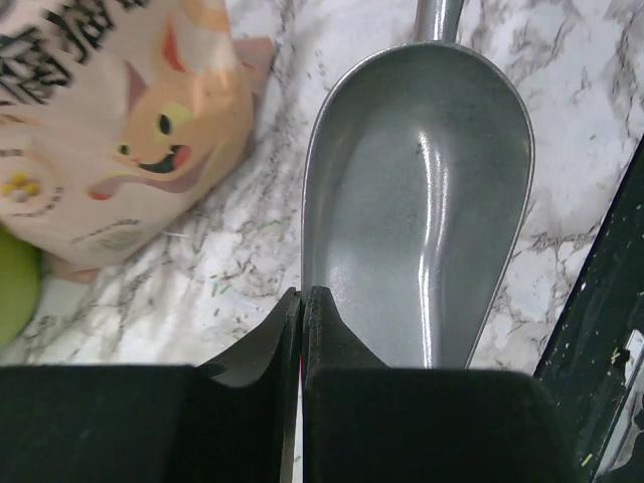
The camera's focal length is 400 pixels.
**Question:** What's the 3D distance pixel (36, 225) to pixel (470, 306)? No need to be exact.
**Answer:** 231 mm

**Question:** What's the front-to-back distance from pixel (470, 306) to pixel (36, 225), relative to the camera? No need to be exact.
**Answer:** 73 mm

**Question:** I want to know how far pixel (153, 131) is from pixel (476, 46). No need to be exact.
**Answer:** 282 mm

**Question:** Report the depth value at pixel (476, 46). No need to be exact.
**Answer:** 339 mm

**Question:** i need the depth for pixel (503, 109)
No need to be exact.
**Answer:** 131 mm

**Question:** From where this photo was taken, how far away is pixel (290, 118)? No need to be exact.
**Answer:** 334 mm

